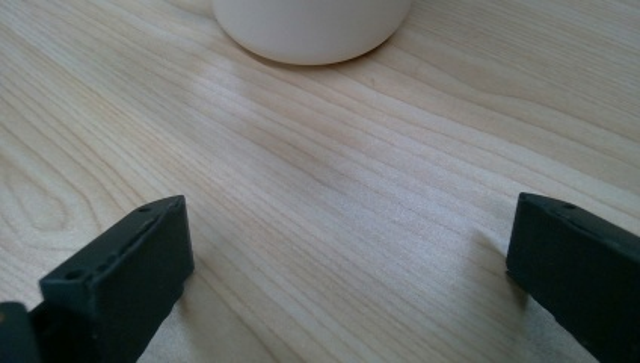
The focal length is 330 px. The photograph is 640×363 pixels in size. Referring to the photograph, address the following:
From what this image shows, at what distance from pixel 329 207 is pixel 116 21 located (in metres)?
0.128

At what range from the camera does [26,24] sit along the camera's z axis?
5.61 inches

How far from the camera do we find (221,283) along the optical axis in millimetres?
93

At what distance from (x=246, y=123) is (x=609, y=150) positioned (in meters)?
0.127

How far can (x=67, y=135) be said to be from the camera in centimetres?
11.6

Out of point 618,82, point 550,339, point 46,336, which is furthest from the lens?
point 618,82

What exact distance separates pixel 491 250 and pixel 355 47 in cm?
8.3

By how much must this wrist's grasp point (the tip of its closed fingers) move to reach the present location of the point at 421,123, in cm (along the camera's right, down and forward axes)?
(2.8, -3.0, 0.6)

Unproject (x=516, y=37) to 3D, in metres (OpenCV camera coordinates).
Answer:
(0.085, -0.062, 0.139)

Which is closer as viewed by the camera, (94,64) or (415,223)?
(415,223)

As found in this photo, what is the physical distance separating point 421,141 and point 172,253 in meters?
0.086

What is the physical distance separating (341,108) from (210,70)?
0.055 m

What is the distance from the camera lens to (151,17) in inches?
5.69

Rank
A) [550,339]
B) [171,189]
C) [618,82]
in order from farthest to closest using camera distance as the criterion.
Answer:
[618,82] > [171,189] > [550,339]

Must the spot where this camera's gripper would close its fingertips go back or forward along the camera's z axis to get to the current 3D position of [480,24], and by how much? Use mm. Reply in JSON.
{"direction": "forward", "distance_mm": 30}

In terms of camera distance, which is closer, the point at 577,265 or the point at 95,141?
the point at 577,265

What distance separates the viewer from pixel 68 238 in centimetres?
9.9

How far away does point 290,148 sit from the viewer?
0.113 m

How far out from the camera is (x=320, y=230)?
0.100 meters

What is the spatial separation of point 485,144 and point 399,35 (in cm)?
6.0

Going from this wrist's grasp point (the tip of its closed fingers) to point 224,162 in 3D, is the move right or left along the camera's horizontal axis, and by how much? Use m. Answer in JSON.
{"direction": "left", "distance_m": 0.041}

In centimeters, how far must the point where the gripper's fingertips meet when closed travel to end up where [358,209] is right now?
1.0

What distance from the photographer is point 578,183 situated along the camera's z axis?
4.21 inches

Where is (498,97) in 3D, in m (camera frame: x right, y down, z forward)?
(0.068, -0.032, 0.124)

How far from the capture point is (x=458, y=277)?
0.307 feet

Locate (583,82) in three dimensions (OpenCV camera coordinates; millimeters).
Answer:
(104, -39, 127)

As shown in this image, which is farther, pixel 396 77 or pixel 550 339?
pixel 396 77
